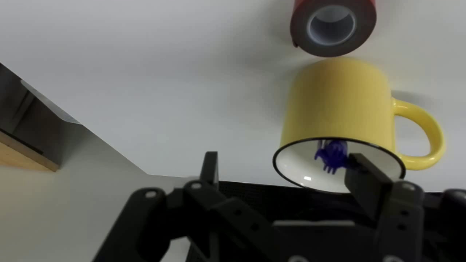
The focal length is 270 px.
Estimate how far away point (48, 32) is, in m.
0.276
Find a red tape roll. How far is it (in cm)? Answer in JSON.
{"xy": [332, 26], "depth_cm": 19.5}
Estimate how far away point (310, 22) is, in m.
0.179
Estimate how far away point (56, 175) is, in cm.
101.3
